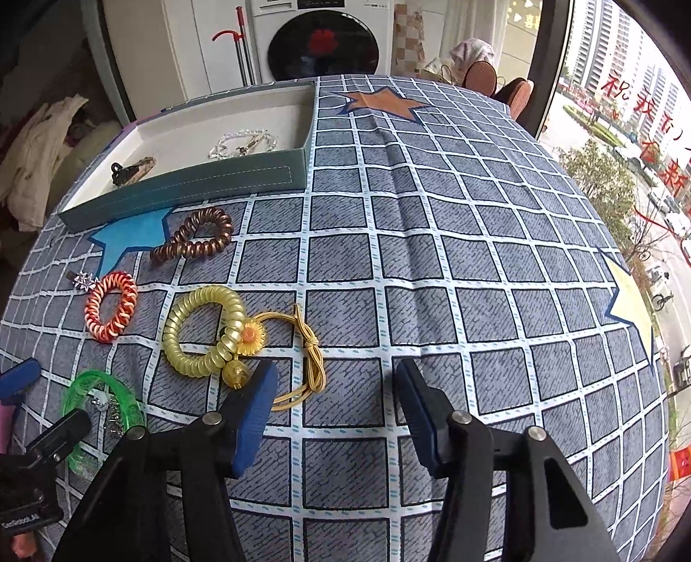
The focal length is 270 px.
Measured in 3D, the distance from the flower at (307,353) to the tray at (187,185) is 16.3 cm.
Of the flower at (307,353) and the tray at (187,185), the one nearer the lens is the flower.
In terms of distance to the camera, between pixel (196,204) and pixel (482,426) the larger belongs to pixel (196,204).
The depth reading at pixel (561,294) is 15.0 cm.
